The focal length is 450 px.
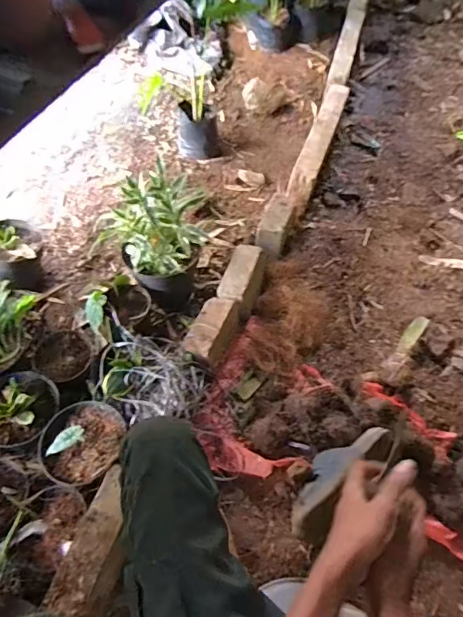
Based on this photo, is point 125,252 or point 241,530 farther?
point 125,252

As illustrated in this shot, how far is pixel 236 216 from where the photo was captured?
156.7 cm

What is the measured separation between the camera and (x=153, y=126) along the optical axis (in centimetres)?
185.8

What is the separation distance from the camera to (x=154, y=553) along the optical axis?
46.8cm

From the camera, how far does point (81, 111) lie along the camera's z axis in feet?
6.398

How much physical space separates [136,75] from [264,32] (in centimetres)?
66.3

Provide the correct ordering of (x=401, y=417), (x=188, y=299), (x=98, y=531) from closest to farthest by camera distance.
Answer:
(x=98, y=531), (x=401, y=417), (x=188, y=299)

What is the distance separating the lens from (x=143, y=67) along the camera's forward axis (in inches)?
83.02

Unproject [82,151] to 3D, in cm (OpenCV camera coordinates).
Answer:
(-58.9, -62.0, 178.8)

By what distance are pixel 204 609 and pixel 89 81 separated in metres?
2.239

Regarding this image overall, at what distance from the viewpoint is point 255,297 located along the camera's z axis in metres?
1.281

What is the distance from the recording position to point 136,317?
1186 millimetres

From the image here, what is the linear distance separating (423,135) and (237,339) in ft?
4.005

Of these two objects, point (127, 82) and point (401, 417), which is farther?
point (127, 82)

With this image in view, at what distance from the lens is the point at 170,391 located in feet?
3.283

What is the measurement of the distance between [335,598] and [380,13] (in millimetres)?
2807

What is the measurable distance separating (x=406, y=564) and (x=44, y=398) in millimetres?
829

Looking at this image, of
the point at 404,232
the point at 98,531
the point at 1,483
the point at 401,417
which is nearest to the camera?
the point at 98,531

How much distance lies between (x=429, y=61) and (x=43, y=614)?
254.9 centimetres

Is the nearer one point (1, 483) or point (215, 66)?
point (1, 483)

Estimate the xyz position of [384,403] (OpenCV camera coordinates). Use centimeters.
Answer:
(37.8, 23.6, 110.9)

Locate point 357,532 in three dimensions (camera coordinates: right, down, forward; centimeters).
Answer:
(12.7, 22.6, 44.7)

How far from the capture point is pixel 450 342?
1.254 m
